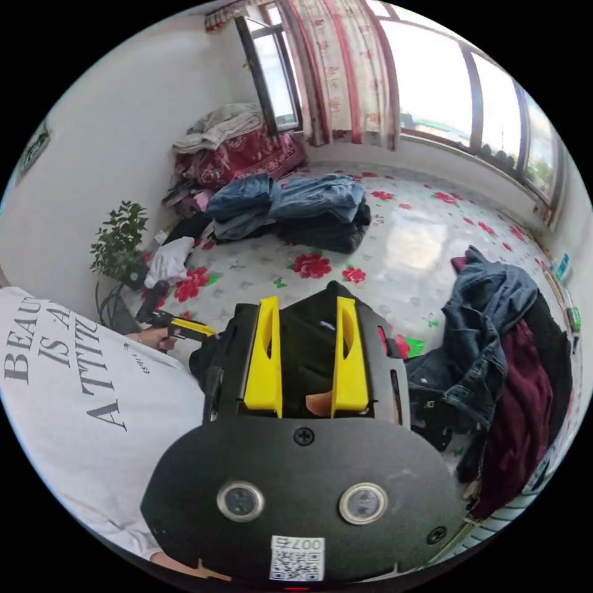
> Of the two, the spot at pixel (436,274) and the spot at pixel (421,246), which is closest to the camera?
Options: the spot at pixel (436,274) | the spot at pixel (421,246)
the spot at pixel (436,274)
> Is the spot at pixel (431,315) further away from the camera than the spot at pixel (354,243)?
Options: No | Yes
No
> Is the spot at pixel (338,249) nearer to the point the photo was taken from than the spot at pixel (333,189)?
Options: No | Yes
No
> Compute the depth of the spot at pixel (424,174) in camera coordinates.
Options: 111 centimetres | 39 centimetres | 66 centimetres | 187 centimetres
111 centimetres
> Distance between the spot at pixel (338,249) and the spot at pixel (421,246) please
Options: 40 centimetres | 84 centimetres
40 centimetres
